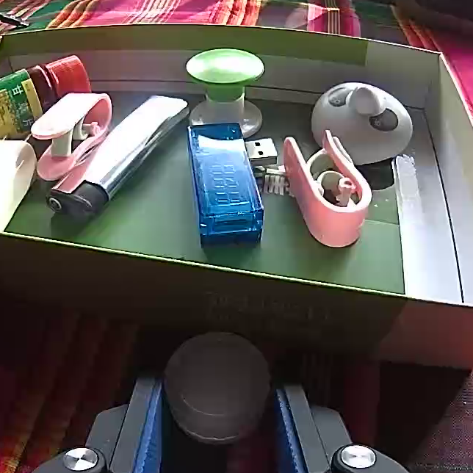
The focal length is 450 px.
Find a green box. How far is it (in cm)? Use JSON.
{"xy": [142, 258], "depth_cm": 11.2}
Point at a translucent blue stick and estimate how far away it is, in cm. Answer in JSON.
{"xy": [224, 185], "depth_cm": 15.5}
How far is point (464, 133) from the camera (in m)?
0.156
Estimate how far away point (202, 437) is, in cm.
11.4
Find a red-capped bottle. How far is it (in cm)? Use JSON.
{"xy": [28, 93], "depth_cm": 18.4}
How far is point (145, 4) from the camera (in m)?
0.313
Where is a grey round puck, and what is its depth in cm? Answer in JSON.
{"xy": [218, 386], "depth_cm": 10.8}
